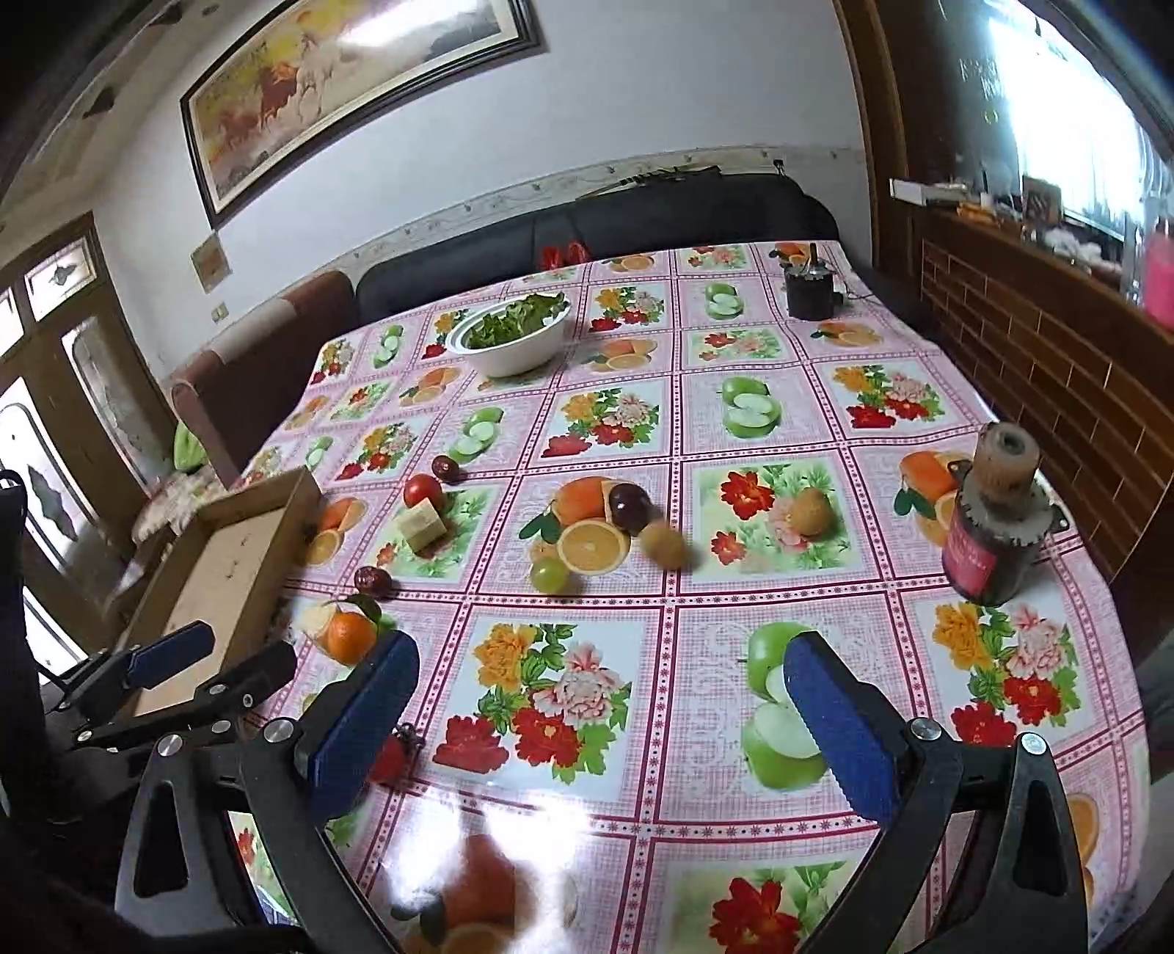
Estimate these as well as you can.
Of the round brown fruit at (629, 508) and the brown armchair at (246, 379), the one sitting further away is the brown armchair.
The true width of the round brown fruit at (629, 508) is three centimetres.
